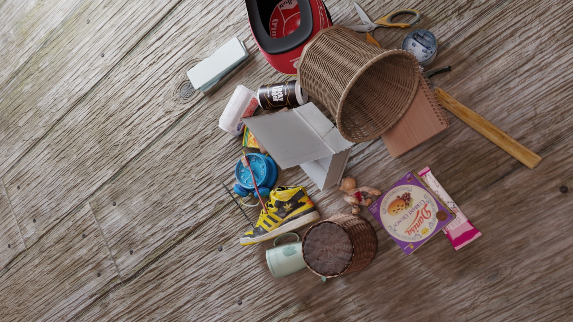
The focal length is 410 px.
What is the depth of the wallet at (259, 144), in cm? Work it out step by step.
Edge pixels: (284, 107), (260, 152)
Physical size parallel to the image plane ≈ 14.0 cm
Size in the image = √((284 - 260)² + (152 - 107)²) = 51 px
Depth = focal length · physical size / size in the image = 410 · 14.0 / 51 = 112.5 cm
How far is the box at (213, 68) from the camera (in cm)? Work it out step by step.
Edge pixels: (192, 85), (245, 46)
Physical size parallel to the image plane ≈ 19.9 cm
Size in the image = √((245 - 192)² + (85 - 46)²) = 66 px
Depth = focal length · physical size / size in the image = 410 · 19.9 / 66 = 123.6 cm
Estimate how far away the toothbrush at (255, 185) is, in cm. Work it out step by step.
Edge pixels: (242, 150), (266, 213)
Physical size parallel to the image plane ≈ 18.0 cm
Size in the image = √((266 - 242)² + (213 - 150)²) = 67 px
Depth = focal length · physical size / size in the image = 410 · 18.0 / 67 = 110.1 cm
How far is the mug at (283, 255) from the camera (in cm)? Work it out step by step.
Edge pixels: (279, 235), (290, 274)
Physical size parallel to the image plane ≈ 10.6 cm
Size in the image = √((290 - 279)² + (274 - 235)²) = 41 px
Depth = focal length · physical size / size in the image = 410 · 10.6 / 41 = 106.0 cm
